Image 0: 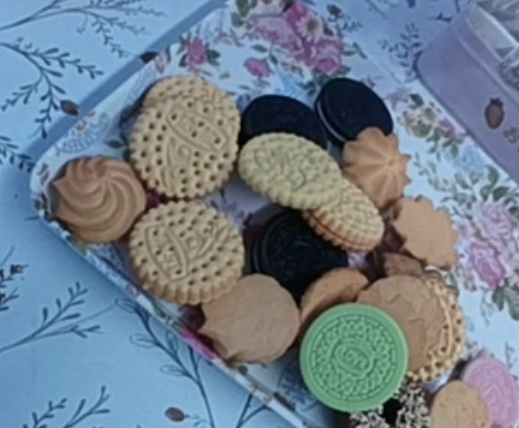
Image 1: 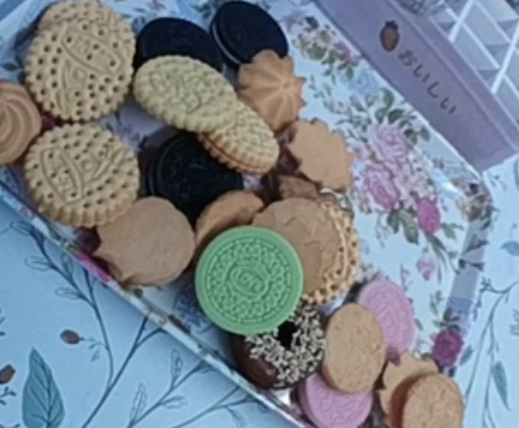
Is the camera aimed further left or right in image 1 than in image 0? Right.
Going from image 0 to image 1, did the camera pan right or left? Right.
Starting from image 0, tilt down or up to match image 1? Down.
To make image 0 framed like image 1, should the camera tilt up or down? Down.
